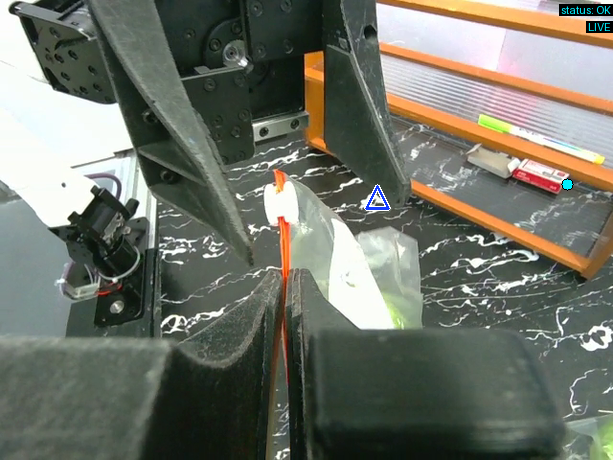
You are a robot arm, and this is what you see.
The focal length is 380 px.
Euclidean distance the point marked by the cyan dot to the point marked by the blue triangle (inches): 12
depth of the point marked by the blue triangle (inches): 24
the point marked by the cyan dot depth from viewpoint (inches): 23
